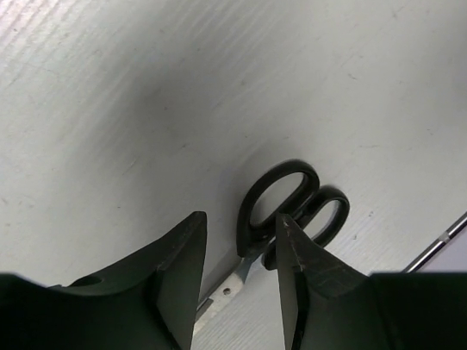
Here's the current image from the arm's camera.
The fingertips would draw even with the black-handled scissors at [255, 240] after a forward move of 0.5 in.
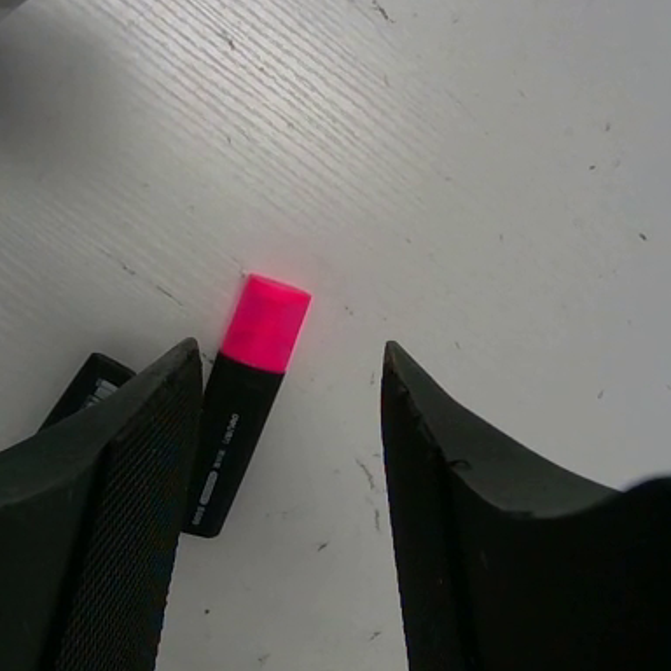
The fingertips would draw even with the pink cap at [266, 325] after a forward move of 2.8 in.
